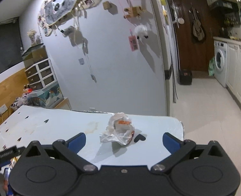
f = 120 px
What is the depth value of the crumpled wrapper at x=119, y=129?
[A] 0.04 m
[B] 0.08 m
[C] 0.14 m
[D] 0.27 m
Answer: D
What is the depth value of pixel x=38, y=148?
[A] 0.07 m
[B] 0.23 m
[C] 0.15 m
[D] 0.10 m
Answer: A
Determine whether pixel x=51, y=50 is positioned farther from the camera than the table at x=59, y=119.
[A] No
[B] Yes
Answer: B
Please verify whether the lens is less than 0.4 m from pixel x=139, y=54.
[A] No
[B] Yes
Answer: A
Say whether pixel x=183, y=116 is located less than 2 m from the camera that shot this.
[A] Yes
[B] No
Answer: A
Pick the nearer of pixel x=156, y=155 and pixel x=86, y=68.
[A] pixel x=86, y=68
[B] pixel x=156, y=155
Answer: B
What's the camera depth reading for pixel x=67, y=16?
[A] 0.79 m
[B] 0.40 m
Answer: A
